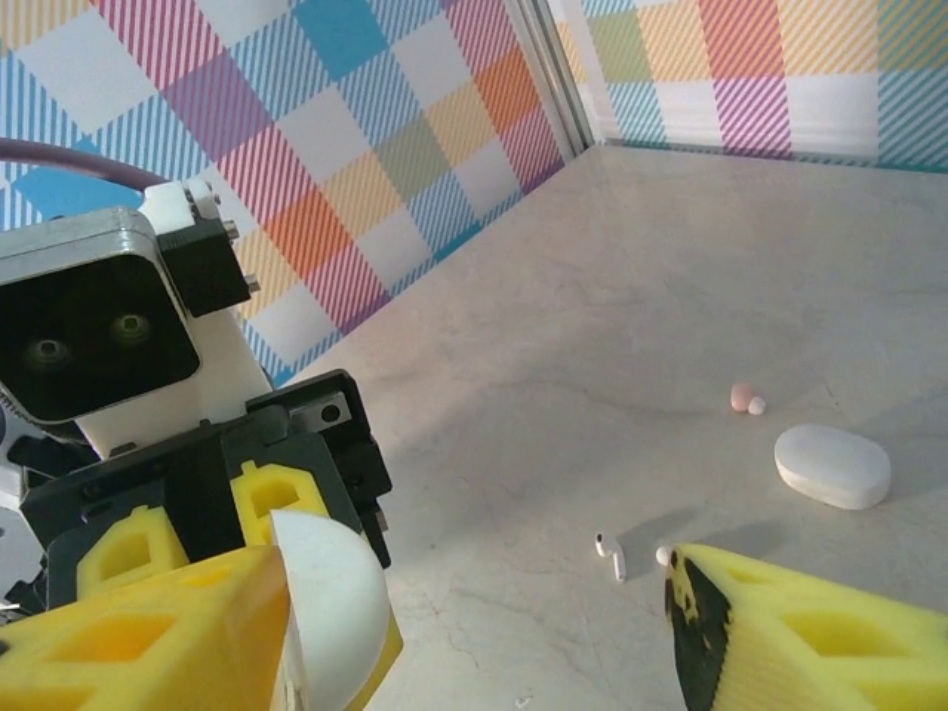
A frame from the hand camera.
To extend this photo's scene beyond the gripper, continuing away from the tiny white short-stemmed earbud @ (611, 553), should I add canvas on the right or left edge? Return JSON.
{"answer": "left"}

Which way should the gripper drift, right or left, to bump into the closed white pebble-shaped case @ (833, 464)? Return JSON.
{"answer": "right"}

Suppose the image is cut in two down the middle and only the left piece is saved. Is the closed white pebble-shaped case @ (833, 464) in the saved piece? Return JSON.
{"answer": "no"}

